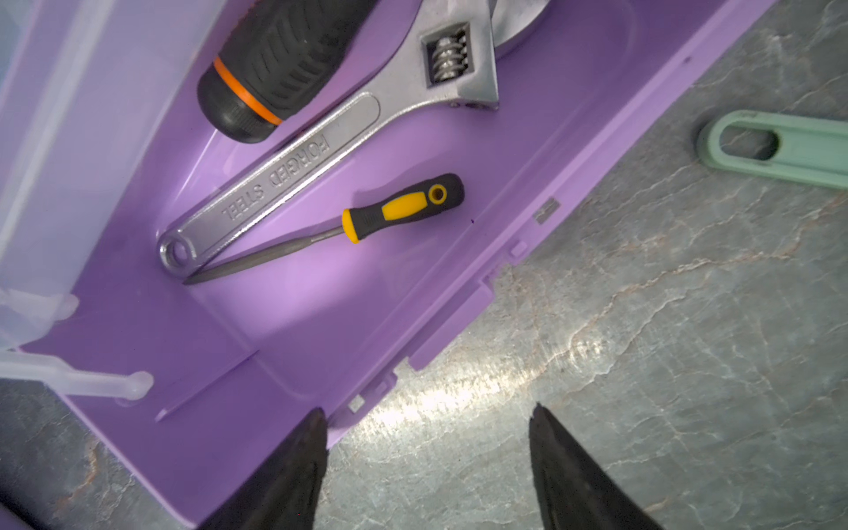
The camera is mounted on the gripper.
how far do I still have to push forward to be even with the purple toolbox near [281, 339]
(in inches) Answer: 2.9 inches
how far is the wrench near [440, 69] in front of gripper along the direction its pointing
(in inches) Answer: 3.4 inches
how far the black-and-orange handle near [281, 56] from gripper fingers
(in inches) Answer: 5.4 inches
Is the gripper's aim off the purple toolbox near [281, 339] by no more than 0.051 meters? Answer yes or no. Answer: No
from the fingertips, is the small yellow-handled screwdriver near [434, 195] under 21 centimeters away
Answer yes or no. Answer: Yes
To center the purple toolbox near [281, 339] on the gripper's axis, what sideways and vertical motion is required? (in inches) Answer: Left by 3.4 inches; down by 1.2 inches
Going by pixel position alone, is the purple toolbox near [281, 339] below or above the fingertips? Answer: Above
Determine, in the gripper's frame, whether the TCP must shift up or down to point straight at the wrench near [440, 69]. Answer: Up
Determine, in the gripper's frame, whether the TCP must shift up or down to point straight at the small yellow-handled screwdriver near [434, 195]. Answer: Up
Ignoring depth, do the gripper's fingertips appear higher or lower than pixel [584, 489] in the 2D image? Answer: Higher
